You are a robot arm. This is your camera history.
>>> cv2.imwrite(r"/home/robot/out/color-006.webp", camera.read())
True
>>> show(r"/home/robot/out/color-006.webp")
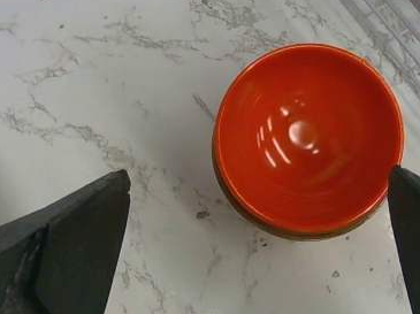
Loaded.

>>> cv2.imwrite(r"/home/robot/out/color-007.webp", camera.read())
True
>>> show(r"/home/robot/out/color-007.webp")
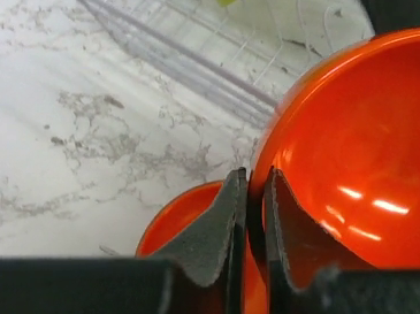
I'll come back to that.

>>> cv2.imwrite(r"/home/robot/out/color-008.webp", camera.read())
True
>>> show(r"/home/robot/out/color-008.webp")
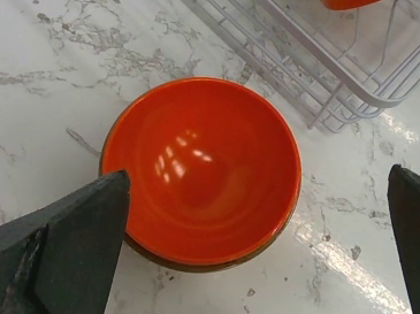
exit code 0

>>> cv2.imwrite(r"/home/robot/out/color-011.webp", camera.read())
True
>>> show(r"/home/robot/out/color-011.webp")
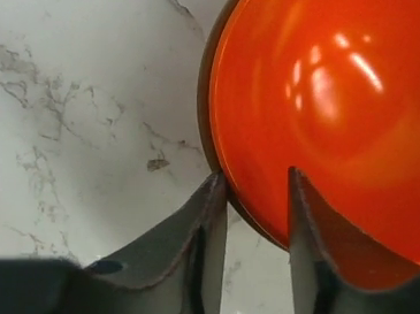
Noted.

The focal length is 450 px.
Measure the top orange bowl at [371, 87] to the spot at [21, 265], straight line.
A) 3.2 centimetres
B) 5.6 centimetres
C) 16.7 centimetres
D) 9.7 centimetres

C

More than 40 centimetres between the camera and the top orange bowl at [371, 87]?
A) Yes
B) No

B

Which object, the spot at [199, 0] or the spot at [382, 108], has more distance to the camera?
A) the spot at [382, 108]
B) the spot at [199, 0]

B

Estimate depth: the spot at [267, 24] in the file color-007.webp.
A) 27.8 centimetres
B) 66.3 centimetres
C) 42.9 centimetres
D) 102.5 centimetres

C

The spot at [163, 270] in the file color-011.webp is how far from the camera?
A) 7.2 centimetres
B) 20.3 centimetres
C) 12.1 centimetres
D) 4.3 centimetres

A

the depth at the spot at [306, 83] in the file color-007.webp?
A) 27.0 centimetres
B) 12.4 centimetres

B

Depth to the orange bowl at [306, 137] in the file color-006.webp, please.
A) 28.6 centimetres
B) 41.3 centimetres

A

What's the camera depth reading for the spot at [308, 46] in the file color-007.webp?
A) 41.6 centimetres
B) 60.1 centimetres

A

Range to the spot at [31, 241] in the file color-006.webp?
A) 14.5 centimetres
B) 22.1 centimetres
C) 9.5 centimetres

C

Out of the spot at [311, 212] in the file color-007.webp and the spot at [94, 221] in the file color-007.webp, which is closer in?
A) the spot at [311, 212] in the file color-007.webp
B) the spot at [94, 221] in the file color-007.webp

A

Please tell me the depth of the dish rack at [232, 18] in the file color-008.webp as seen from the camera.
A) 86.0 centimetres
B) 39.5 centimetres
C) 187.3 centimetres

B

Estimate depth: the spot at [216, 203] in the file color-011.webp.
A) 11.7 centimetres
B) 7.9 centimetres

A

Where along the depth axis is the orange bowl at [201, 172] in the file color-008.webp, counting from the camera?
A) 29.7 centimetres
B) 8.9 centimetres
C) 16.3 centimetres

A

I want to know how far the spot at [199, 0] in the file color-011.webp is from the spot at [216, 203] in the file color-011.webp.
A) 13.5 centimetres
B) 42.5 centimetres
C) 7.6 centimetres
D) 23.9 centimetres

A

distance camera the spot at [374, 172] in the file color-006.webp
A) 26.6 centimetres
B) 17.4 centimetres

A

